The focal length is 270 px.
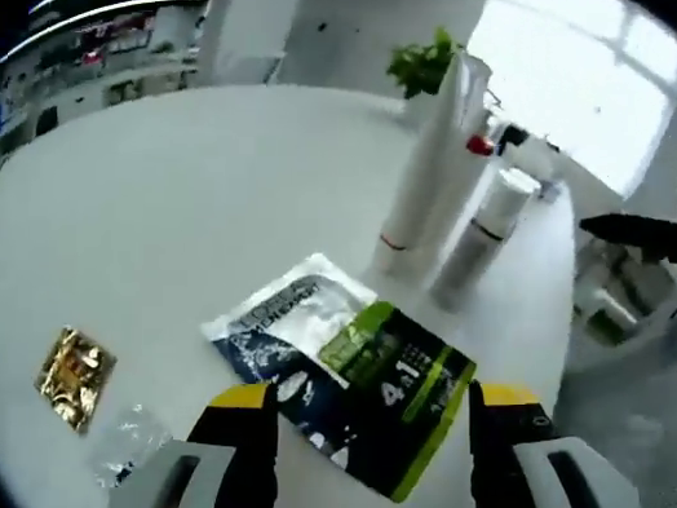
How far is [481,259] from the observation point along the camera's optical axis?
17.9cm

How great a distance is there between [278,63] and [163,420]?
1409 mm

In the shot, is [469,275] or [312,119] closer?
[469,275]

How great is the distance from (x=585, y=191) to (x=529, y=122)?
0.680m

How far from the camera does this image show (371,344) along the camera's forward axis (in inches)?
6.96

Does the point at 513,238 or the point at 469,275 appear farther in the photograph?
the point at 513,238

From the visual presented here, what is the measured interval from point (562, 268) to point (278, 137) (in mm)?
536

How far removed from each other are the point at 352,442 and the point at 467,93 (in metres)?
0.220

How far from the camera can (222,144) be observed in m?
0.391

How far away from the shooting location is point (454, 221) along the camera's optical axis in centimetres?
23.4

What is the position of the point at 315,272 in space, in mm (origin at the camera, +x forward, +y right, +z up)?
(221, -18, -15)

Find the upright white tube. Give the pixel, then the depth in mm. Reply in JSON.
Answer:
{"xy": [423, 182], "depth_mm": 178}

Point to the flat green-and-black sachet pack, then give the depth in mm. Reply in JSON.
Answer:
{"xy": [358, 383], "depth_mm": 154}

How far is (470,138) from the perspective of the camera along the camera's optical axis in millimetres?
189

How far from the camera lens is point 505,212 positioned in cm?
15.8

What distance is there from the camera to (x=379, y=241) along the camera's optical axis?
225mm

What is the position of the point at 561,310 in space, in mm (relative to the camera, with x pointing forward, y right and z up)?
(250, 274, -68)

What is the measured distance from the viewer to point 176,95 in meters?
0.673

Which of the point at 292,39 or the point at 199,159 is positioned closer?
the point at 199,159
